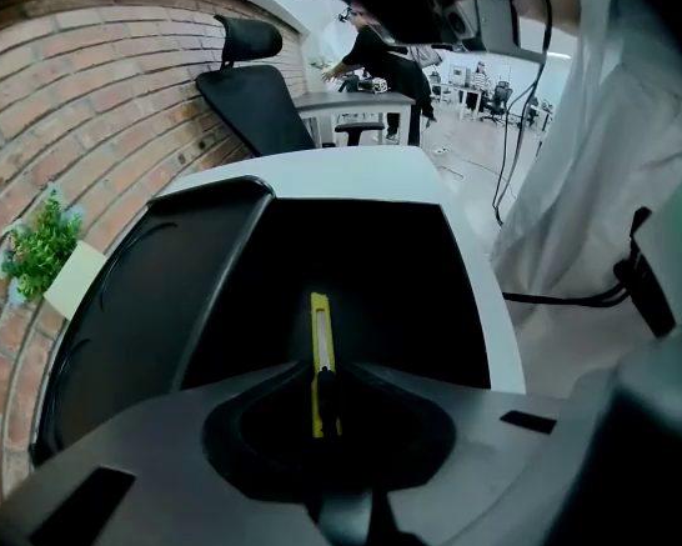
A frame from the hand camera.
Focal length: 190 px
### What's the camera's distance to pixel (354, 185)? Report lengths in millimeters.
264mm.

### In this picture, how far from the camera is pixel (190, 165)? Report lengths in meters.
0.431m.

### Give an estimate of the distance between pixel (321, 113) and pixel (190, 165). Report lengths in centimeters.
71.0cm.

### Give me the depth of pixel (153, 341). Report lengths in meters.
0.066m.

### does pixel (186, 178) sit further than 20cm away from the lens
Yes.

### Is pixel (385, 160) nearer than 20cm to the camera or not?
No.

